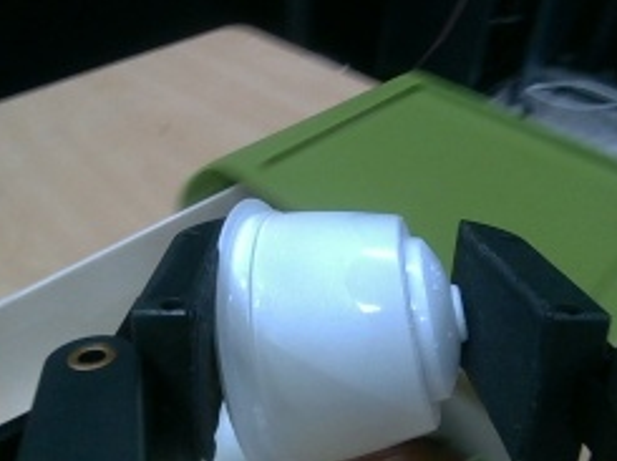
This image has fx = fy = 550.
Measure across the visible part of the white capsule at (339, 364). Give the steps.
Physical span ≈ 4.1 cm
Edge pixels: (339, 212), (339, 459)
Span in pixels = 459 - 212 = 247 px
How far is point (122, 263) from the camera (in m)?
0.19
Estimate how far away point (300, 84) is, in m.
0.55
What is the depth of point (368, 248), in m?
0.09
